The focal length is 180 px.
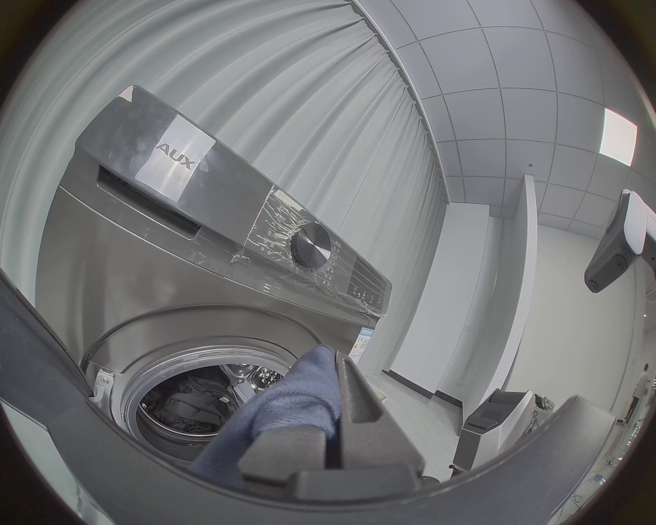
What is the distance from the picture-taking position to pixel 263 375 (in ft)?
1.790

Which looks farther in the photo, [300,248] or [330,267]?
[330,267]

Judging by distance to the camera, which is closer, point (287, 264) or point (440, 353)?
point (287, 264)

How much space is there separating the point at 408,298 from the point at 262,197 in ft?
7.314

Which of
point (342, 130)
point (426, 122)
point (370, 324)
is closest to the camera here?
point (370, 324)

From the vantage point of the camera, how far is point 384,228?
4.462 feet

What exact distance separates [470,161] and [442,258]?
1.483m

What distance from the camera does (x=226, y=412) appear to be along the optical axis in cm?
34.4

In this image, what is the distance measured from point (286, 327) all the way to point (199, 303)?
132 mm

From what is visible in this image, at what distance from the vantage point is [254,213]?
7.36 inches

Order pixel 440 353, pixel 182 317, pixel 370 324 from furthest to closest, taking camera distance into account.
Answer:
pixel 440 353 > pixel 370 324 > pixel 182 317

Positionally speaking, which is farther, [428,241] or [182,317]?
[428,241]

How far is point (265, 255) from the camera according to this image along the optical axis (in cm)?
20.0

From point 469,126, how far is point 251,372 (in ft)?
9.281

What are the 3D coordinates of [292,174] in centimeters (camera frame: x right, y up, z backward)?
(-16.7, 41.9, -78.1)

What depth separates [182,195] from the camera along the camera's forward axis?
13.1cm

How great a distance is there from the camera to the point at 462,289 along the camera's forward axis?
2.150 m

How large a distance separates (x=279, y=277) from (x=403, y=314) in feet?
7.192

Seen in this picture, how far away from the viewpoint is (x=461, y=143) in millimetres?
1626

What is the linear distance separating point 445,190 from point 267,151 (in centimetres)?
296.6

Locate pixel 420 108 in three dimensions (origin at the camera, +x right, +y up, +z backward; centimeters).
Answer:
(104.7, 174.9, -147.5)

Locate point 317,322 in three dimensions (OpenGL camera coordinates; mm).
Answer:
(-18, -99, -288)

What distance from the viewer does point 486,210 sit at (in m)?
2.296
